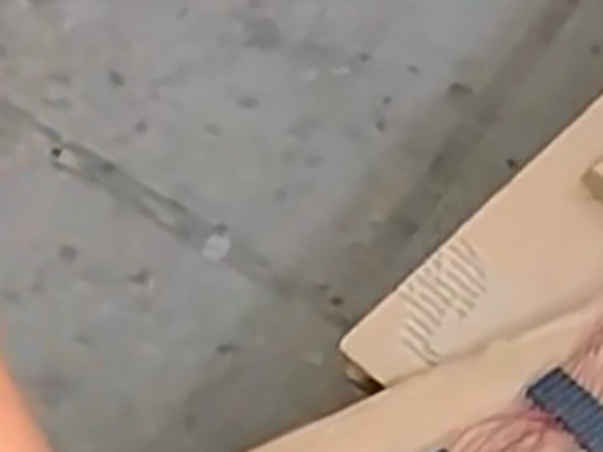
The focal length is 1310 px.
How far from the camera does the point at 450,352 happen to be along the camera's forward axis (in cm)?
65.0

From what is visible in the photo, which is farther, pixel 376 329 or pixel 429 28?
pixel 429 28

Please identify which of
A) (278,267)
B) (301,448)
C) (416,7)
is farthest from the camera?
(416,7)

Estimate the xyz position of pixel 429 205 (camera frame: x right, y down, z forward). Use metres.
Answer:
(0.153, -0.025, 1.590)

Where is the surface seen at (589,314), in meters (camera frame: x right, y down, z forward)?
(0.144, 0.044, 0.651)

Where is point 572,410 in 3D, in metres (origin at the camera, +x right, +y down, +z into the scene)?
(0.129, 0.088, 0.617)

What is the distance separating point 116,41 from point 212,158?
0.634 ft

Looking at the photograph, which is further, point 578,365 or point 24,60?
point 24,60

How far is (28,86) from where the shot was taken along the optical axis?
1636mm

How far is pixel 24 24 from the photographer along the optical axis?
1683mm

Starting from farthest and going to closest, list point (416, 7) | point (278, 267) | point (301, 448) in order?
point (416, 7) > point (278, 267) > point (301, 448)

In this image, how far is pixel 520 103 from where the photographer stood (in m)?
1.649

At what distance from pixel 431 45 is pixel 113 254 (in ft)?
1.668

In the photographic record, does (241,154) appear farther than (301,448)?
Yes

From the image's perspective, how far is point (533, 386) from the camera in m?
0.627

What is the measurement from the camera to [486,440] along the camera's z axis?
24.30 inches

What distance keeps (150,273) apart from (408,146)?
0.346m

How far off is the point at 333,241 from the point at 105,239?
0.259 meters

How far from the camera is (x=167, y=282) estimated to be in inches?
60.90

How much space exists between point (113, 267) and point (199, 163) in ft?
0.562

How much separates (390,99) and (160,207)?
314 mm

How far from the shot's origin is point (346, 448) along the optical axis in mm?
622

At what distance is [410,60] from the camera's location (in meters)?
1.715
